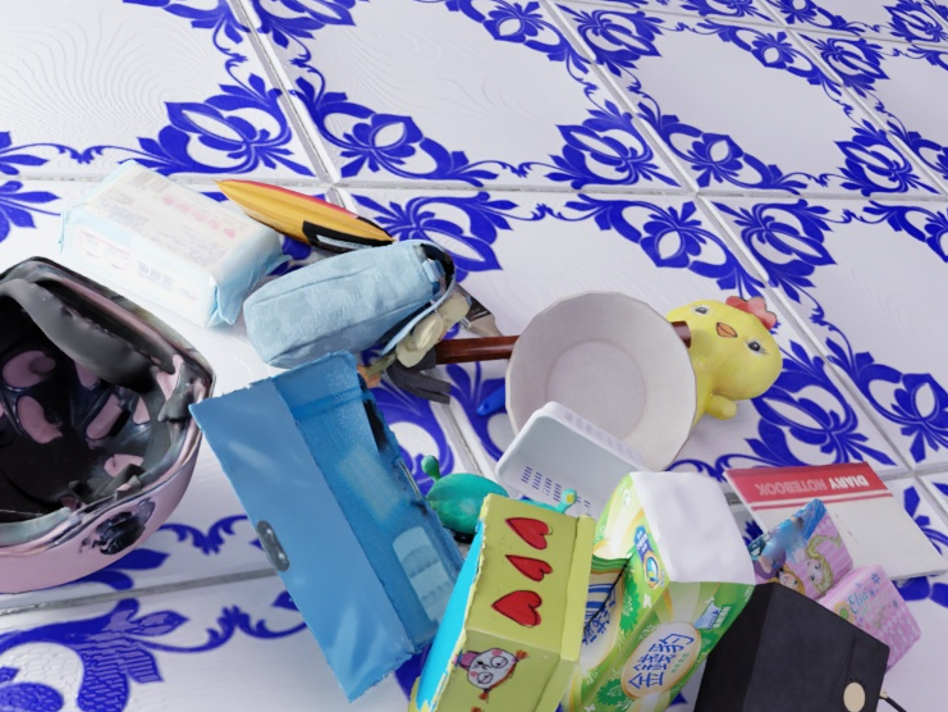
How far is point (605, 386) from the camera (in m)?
1.085
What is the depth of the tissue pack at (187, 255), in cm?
107.2
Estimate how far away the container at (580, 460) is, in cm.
103.3
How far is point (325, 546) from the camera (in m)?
0.837
